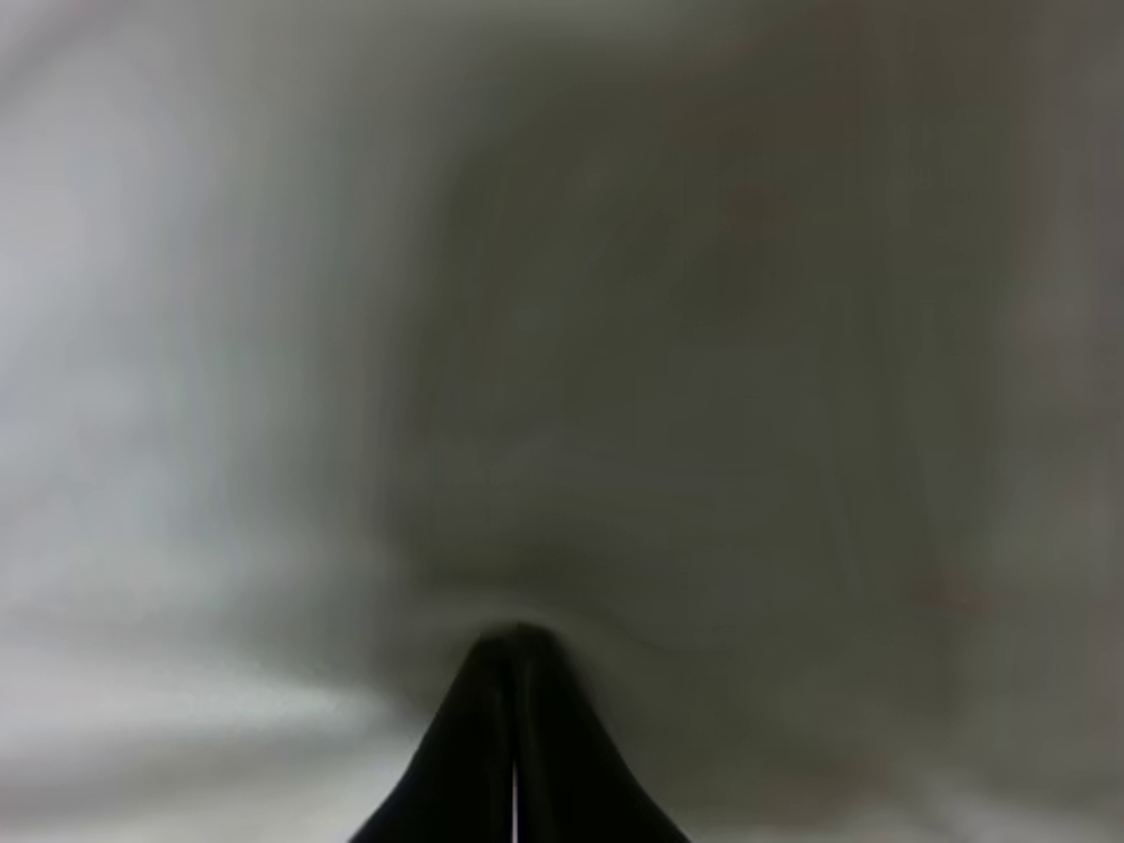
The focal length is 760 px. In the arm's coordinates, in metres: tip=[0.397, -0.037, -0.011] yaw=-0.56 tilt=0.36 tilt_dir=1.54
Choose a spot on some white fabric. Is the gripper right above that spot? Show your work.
White fabric: at (120, 352)
Where the gripper would land: (523, 662)
Error right in the image ≈ -0.056 m
Error up in the image ≈ 0.043 m
Image right, in the arm's axes = (cos(yaw), sin(yaw)) = (cos(-0.56), sin(-0.56)) = (0.847, -0.531)
Image up, in the arm's axes = (-sin(yaw), cos(yaw)) = (0.531, 0.847)
Move = error right * image right + error up * image up = -0.056 * (0.847, -0.531) + 0.043 * (0.531, 0.847) = (-0.025, 0.066) m
Target = tip + move = (0.397, -0.037) + (-0.025, 0.066) = (0.372, 0.029) m
Length of the move = sqrt((-0.025)^2 + 0.066^2) = 0.071 m
Lined up (within 0.02 m)? 0.071 >= 0.02, so no
